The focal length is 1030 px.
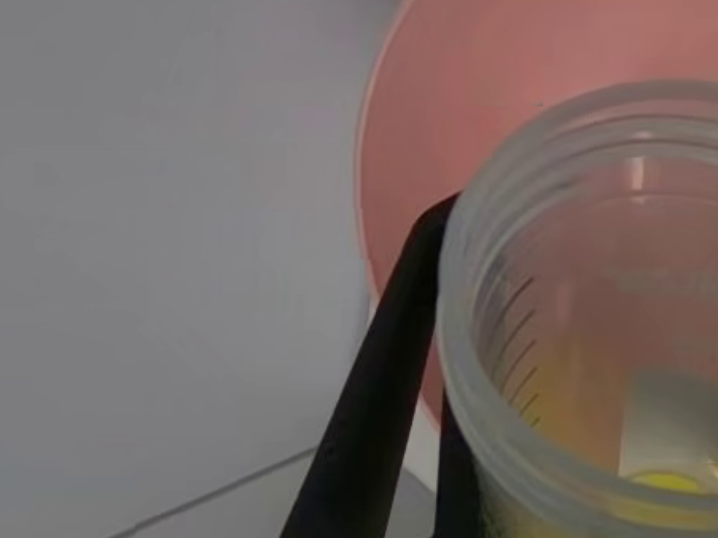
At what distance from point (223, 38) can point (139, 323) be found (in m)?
0.10

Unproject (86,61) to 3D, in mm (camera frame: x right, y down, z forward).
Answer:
(-70, -55, 286)

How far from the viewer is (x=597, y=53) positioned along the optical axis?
0.860 ft

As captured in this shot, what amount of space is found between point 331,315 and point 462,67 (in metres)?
0.15

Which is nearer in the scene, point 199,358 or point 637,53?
point 637,53

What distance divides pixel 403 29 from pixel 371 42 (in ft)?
0.32

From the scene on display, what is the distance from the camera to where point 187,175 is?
32.5cm

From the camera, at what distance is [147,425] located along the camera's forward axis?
36.4 centimetres

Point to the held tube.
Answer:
(682,358)

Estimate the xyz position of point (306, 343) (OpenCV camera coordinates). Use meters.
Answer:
(-0.018, 0.028, 0.398)

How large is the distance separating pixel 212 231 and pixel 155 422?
71mm

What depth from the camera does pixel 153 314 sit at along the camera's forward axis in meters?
0.34

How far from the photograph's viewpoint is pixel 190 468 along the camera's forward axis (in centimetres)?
38.9

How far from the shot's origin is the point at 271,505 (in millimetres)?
431

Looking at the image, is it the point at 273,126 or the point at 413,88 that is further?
the point at 273,126

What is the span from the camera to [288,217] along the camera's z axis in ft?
1.19

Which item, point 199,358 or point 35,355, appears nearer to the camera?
point 35,355

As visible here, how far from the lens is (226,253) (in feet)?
1.15
